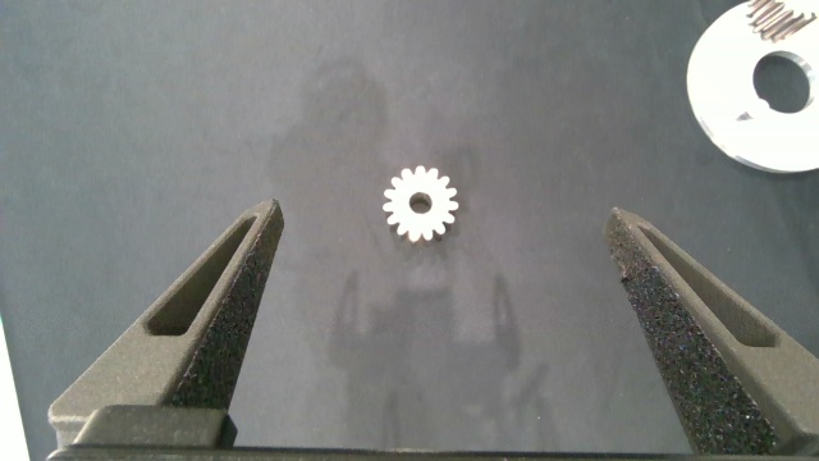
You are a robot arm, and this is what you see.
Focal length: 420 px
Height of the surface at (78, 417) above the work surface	24.0 centimetres
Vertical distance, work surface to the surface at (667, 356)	20.9 centimetres
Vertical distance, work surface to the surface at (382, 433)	0.0 centimetres
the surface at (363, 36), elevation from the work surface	0.0 centimetres
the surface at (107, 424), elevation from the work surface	24.3 centimetres
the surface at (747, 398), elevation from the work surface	23.3 centimetres
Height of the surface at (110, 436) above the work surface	24.4 centimetres
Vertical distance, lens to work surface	30.5 centimetres
